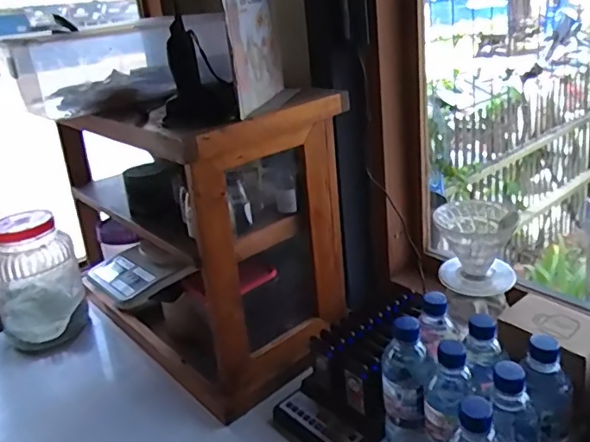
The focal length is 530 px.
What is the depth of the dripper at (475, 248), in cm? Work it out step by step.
Edge pixels: (476, 200), (476, 297)
Real size ≈ 13.8 cm
Apparent size = 297 - 200 = 97 px
Depth = focal length · real size / apparent size = 530 · 13.8 / 97 = 75.4 cm
